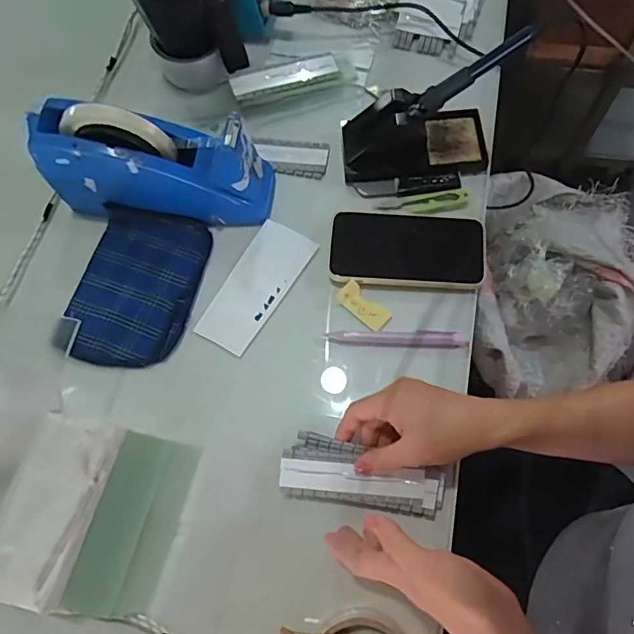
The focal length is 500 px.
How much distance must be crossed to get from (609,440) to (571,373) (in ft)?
1.888

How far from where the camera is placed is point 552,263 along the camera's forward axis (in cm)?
87.1

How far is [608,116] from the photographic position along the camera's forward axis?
1264mm

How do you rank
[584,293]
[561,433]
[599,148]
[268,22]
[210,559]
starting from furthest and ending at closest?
1. [599,148]
2. [584,293]
3. [268,22]
4. [210,559]
5. [561,433]

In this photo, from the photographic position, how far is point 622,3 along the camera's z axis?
3.384ft

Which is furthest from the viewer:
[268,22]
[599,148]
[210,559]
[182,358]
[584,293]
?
[599,148]

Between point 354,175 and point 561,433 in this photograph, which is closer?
point 561,433

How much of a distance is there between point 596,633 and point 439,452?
174mm

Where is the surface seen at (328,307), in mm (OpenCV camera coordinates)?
(13, -9, 510)

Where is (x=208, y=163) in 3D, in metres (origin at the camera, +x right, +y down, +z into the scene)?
(-0.103, -0.149, 0.507)

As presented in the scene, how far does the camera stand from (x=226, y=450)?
477 millimetres

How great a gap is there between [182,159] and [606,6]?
1.064 metres

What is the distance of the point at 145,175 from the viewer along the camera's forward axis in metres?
0.510

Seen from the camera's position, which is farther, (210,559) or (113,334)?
(113,334)

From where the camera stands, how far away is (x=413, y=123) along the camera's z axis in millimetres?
512

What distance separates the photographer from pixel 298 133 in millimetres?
588

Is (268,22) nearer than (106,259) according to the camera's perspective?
No

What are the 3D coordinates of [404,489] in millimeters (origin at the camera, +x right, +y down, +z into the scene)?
(77, 150, 421)

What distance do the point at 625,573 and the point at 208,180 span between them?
47.7 cm

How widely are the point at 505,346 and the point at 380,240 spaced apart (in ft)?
1.501

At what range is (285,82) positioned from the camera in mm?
595

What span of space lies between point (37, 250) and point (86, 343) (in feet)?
0.430

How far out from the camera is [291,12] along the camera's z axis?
62.3 cm
